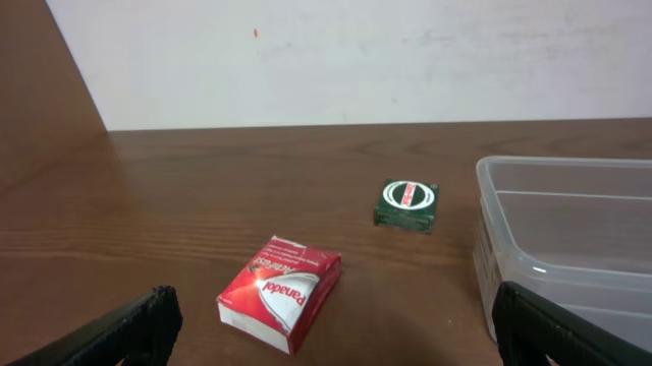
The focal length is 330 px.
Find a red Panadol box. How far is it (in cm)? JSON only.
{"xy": [280, 303], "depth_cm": 25.0}
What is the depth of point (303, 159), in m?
0.518
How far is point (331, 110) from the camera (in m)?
0.606
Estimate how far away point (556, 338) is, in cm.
6.9
